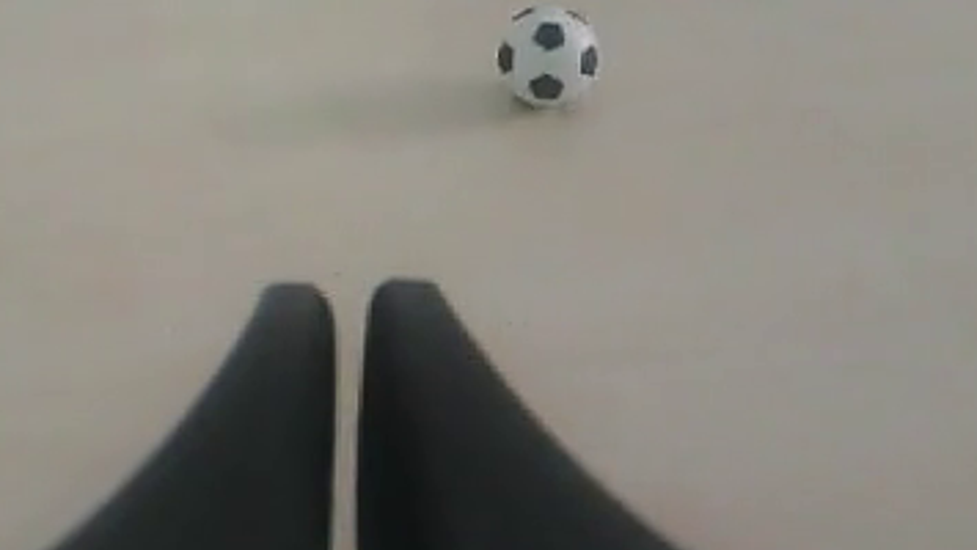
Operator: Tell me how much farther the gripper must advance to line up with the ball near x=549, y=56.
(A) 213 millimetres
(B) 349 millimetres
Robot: B
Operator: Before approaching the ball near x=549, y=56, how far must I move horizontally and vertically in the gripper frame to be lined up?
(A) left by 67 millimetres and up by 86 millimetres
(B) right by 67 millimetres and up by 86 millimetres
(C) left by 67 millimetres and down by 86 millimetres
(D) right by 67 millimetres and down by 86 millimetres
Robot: D
